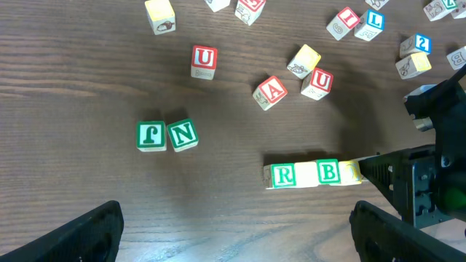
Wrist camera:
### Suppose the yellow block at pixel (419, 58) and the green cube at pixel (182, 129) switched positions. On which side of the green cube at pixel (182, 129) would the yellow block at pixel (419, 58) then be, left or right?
Left

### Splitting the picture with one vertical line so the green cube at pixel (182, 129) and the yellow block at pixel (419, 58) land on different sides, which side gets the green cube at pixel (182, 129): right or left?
Left

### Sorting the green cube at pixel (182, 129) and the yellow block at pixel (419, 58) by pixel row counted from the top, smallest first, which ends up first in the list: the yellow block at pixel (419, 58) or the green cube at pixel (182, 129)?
The yellow block

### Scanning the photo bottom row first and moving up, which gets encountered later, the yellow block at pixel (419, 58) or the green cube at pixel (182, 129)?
The yellow block

